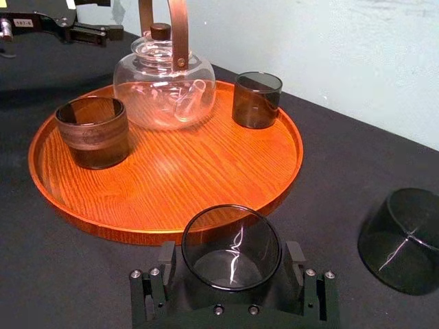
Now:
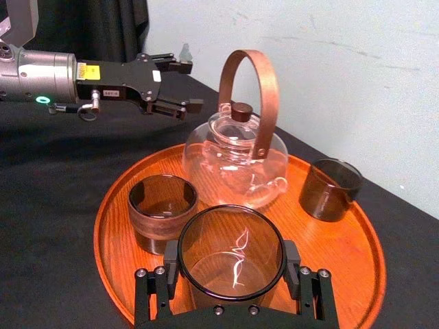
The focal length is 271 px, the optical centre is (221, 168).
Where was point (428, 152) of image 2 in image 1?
[340, 60]
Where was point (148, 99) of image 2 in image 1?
[64, 24]
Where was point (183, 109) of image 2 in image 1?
[103, 33]
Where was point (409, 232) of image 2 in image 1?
[329, 130]
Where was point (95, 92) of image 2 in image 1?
[4, 20]
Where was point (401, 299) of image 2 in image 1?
[318, 175]
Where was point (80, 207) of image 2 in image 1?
[14, 145]
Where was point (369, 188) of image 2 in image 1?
[297, 103]
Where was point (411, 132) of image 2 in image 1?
[325, 44]
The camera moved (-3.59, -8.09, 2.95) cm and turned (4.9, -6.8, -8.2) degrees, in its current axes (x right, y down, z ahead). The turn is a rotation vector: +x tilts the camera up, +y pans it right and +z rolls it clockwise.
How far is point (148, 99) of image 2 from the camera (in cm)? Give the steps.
Same point in image 1: (64, 24)
Lens distortion: small
Corrected for the turn = (64, 24) rotated by (-4.9, 6.8, 8.2) degrees = (128, 43)
Disparity in y = 43 - 99 = -56 px
Pixels from centre = 43 - 168 = -125 px
Depth = (focal length * move down - pixels from centre * move ahead) / disparity = (271 * (-8.09) - (-125) * 2.95) / (-56) = (-2192.39 - (-368.75)) / (-56) = -1823.64 / (-56) = 32.6 cm
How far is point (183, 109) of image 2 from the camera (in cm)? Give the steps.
Same point in image 1: (103, 33)
Lens distortion: small
Corrected for the turn = (103, 33) rotated by (-4.9, 6.8, 8.2) degrees = (160, 53)
Disparity in y = 53 - 109 = -56 px
Pixels from centre = 53 - 168 = -115 px
Depth = (focal length * move down - pixels from centre * move ahead) / disparity = (271 * (-8.09) - (-115) * 2.95) / (-56) = (-2192.39 - (-339.25)) / (-56) = -1853.14 / (-56) = 33.1 cm
